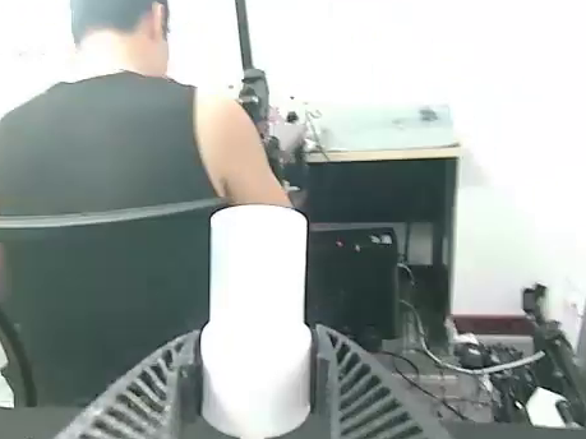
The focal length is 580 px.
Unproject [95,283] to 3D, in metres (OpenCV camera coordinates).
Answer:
(-0.272, 0.089, 0.787)

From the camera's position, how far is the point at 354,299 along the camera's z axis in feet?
5.67

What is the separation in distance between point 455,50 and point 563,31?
34.4 cm

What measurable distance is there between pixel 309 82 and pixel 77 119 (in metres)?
1.19

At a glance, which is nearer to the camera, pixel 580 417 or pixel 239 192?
pixel 239 192

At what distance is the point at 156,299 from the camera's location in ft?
2.64

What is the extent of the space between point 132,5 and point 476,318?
1372 mm

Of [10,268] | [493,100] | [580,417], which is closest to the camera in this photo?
[10,268]

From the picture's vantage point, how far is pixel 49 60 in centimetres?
227.5

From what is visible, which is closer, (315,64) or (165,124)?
(165,124)

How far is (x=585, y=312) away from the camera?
135.4 cm

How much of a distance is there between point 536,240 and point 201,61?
117.4 cm

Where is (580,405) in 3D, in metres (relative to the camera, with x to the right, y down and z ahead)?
(0.595, 0.386, 1.202)

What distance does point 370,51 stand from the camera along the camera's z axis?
182.7 centimetres

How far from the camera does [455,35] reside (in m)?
1.70

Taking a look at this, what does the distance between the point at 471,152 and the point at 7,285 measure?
129.0 cm

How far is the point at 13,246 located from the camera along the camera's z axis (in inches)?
30.11

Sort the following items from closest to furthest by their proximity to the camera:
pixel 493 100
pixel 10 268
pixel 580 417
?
pixel 10 268
pixel 580 417
pixel 493 100

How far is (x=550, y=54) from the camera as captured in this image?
148.4cm

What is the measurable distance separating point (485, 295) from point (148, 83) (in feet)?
4.42

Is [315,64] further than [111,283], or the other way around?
[315,64]

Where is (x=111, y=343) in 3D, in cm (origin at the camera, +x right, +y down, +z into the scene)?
(-26.4, 18.1, 83.0)

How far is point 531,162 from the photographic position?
5.240 feet
